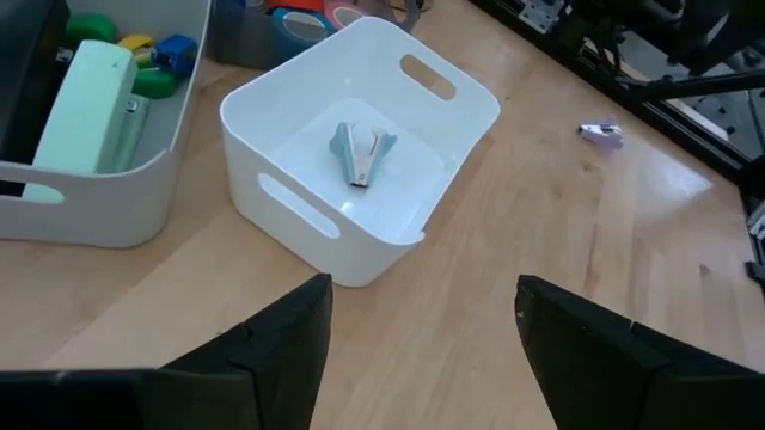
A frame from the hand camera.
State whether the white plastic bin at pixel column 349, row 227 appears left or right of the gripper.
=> left
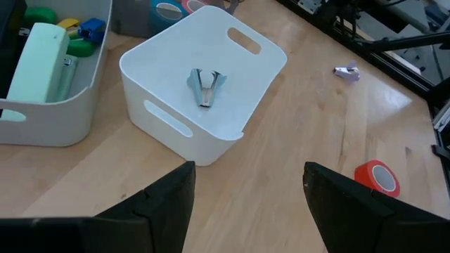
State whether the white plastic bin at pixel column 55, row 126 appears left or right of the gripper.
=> left
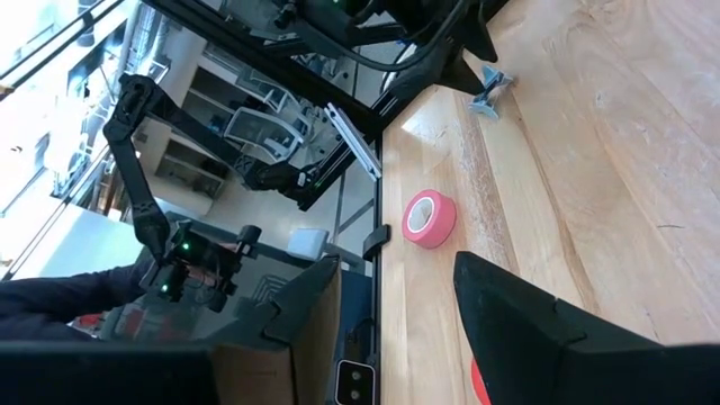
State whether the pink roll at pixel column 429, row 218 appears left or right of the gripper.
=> right
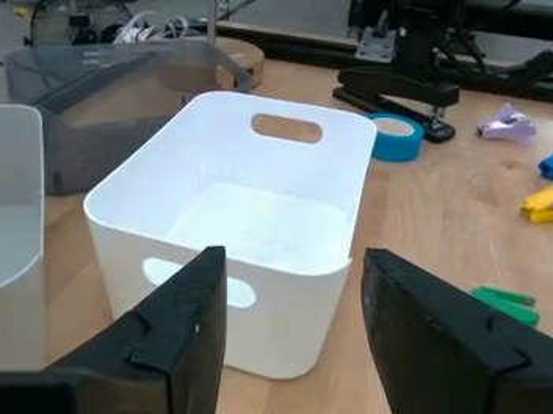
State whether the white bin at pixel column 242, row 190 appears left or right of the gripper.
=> left
